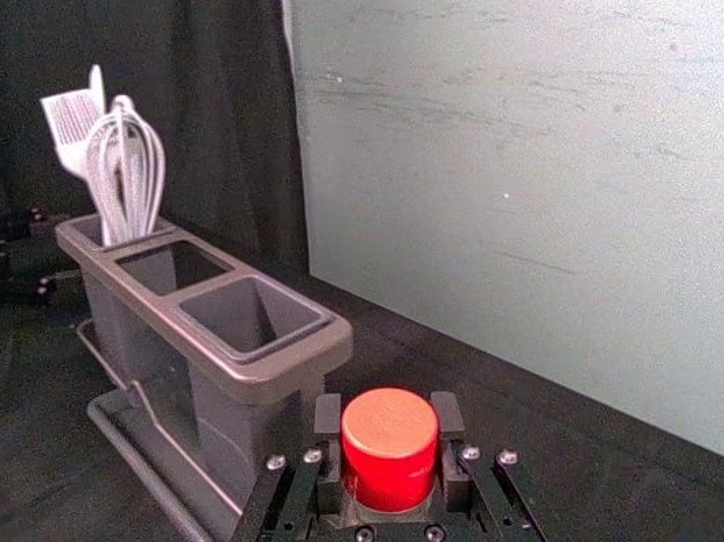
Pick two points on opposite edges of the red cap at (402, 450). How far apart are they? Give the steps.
Actual size ≈ 2.4 cm
Opposite edges: (344, 450), (436, 450)
Apparent size = 436 - 344 = 92 px
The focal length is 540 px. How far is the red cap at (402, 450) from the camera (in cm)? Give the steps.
Distance = focal length · actual size / apparent size = 540 · 2.4 / 92 = 14.1 cm
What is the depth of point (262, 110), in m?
0.966
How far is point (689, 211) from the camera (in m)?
0.607
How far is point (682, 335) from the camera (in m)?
0.652
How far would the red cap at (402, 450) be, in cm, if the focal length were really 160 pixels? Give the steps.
Distance = focal length · actual size / apparent size = 160 · 2.4 / 92 = 4.2 cm
